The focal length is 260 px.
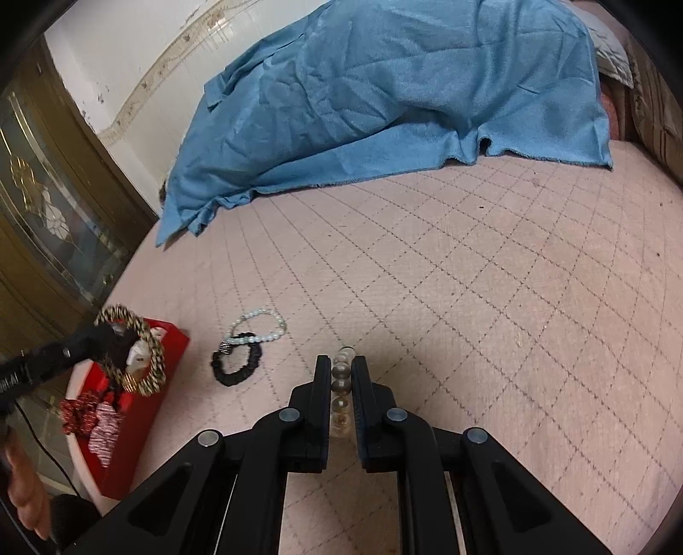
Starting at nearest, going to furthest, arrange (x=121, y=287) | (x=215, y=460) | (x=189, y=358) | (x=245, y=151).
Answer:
(x=215, y=460) → (x=189, y=358) → (x=245, y=151) → (x=121, y=287)

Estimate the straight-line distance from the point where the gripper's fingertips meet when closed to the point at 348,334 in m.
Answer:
0.075

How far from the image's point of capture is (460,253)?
206 mm

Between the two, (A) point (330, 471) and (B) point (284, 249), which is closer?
(A) point (330, 471)

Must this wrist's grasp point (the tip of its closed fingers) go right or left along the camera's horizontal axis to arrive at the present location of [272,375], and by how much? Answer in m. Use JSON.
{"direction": "left", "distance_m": 0.055}

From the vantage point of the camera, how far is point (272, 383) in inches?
7.90

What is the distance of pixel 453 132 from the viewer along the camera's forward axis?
0.316m

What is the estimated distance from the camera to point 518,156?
25.8 cm

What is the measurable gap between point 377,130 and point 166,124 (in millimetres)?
941

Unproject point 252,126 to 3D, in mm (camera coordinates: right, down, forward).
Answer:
(-155, -305, 387)

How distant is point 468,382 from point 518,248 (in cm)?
12.5

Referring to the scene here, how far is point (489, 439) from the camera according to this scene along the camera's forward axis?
62mm

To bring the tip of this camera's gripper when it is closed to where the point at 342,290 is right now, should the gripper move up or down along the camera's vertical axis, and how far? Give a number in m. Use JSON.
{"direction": "up", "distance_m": 0.041}

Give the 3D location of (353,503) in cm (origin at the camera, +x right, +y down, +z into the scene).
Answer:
(1.0, 12.6, 12.1)

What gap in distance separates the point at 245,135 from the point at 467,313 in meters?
0.465

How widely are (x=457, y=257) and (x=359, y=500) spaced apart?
0.649ft

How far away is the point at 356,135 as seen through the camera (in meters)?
0.360

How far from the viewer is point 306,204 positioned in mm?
366

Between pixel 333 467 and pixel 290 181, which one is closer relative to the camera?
pixel 333 467

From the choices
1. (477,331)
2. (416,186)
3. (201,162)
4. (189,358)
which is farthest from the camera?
(201,162)

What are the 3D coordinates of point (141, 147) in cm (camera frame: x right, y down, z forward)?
(-91.0, -68.4, 82.0)

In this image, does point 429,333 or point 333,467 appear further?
point 429,333

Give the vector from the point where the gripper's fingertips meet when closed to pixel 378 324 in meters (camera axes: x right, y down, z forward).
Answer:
(0.030, -0.014, 0.069)

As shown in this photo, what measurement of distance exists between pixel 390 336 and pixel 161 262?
1.789ft

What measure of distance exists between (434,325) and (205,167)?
53.5cm

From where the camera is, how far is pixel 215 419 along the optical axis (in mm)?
196

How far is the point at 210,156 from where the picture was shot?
0.445 m
